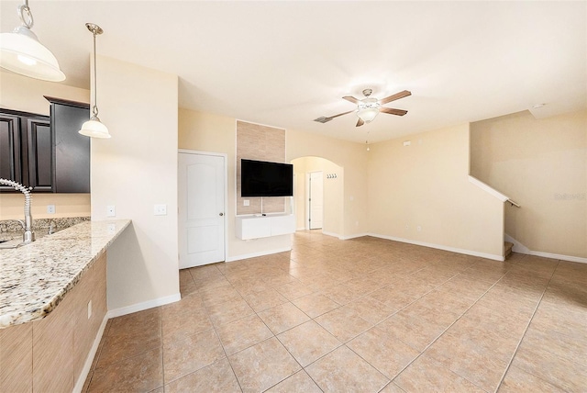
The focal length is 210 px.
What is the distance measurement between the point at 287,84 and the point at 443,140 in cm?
417

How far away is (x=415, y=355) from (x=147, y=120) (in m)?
3.68

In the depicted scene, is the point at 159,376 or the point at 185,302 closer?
the point at 159,376

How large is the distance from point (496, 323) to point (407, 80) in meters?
3.01

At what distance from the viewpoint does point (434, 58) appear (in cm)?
237

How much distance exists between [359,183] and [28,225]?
642 centimetres

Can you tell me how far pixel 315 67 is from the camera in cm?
256

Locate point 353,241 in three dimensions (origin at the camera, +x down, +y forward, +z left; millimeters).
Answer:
(1249, 5875, -1653)

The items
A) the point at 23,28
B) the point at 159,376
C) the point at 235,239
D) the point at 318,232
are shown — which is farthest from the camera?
the point at 318,232

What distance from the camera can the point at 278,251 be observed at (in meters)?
4.89

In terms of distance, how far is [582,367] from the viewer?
1716 mm

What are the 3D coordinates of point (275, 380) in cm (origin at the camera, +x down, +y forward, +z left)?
(138, 161, 13)

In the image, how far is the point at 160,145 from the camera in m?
2.62

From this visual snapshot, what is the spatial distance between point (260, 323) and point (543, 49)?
413 centimetres

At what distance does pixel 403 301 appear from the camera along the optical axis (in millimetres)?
2730

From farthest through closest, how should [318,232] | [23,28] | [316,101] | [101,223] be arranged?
[318,232] → [316,101] → [101,223] → [23,28]

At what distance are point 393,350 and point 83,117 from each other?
415cm

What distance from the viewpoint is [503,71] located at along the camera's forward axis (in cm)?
260

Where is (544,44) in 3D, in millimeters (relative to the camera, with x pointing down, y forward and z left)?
(-1528, 2148, -2524)

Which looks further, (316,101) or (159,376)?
(316,101)

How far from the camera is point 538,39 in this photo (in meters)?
2.08

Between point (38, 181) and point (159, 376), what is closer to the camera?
point (159, 376)

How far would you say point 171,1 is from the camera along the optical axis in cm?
169
